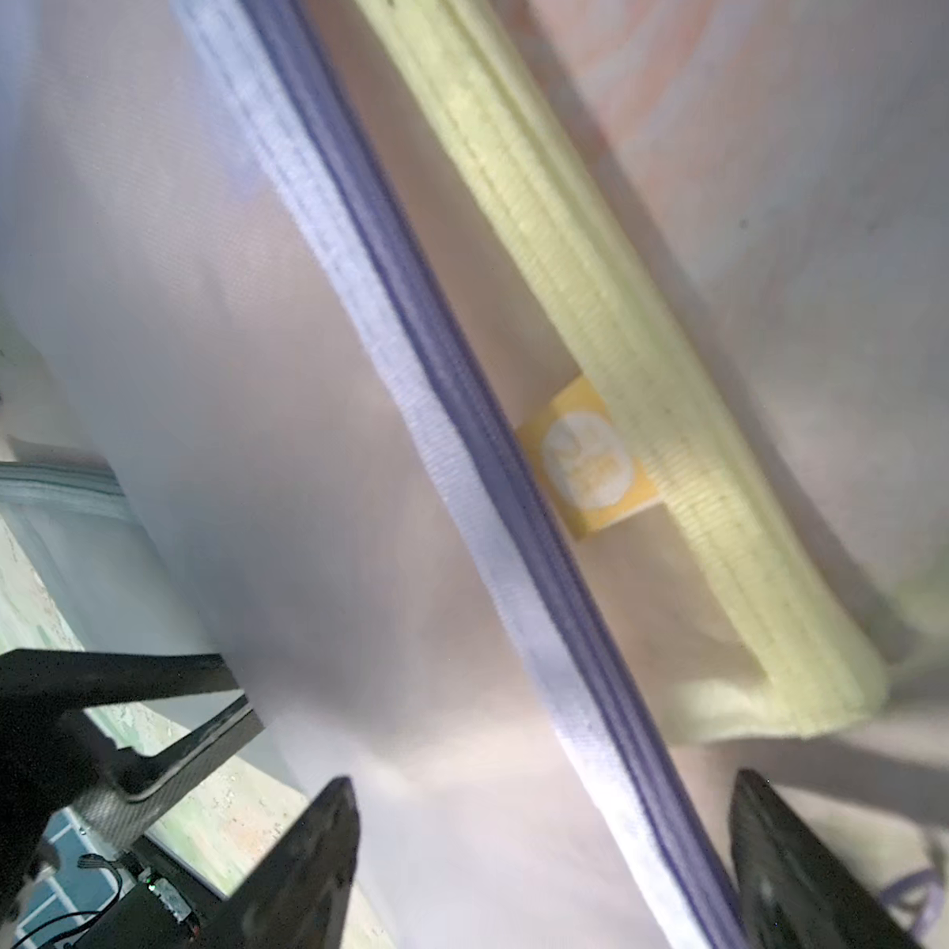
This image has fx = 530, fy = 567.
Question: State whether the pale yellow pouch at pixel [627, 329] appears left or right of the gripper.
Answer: Right

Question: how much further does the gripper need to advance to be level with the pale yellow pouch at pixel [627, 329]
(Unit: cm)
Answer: 1.0 centimetres

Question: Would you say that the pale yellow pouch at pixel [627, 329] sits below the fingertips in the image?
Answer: No

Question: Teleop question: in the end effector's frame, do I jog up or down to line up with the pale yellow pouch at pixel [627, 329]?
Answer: Up

